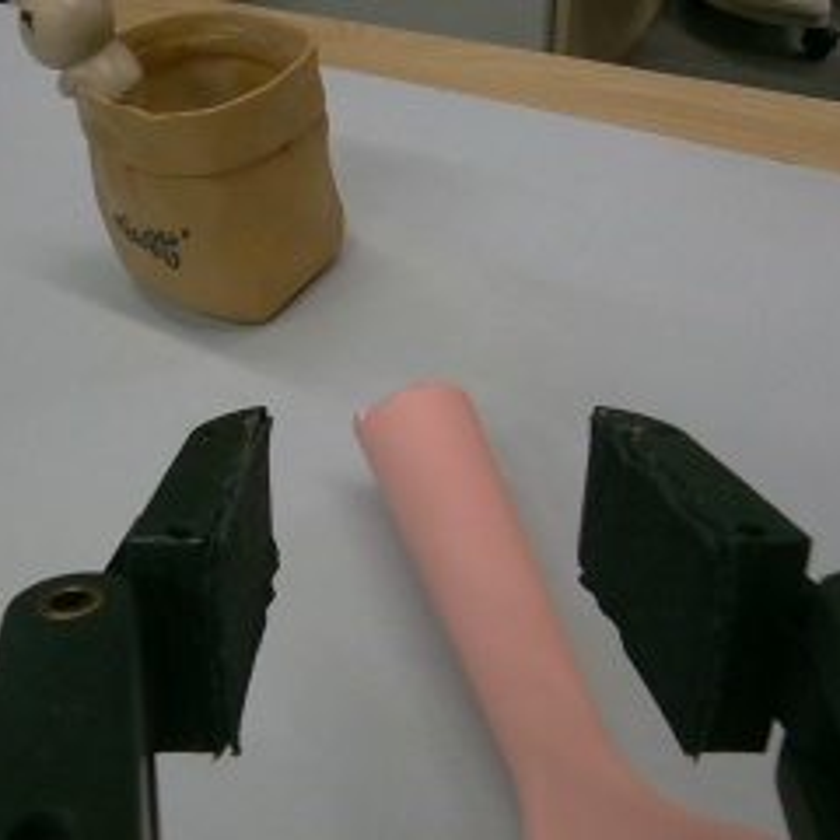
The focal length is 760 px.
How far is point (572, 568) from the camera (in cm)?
18.4
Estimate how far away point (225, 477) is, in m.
0.083
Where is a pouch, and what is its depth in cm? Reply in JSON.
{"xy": [218, 176], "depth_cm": 21.6}
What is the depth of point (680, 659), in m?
0.078
